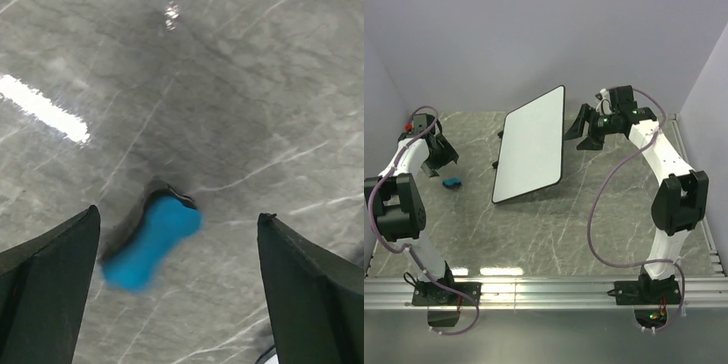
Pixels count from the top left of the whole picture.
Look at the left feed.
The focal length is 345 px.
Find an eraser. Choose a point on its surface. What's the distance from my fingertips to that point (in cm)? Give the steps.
Where the fingertips would meet: pixel (178, 219), depth ≈ 14.9 cm
Eraser: pixel (151, 240), depth ≈ 21.4 cm
Ahead = object depth − fingertip depth = 21.4 − 14.9 = 6.5 cm
Right of the fingertips ≈ -1.9 cm
Down from the fingertips ≈ 2.1 cm
Distance = √(ahead² + right² + down²) = √(6.5² + (-1.9)² + 2.1²) = 7.1 cm
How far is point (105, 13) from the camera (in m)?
0.18
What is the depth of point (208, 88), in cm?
20.1
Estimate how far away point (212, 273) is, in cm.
26.1
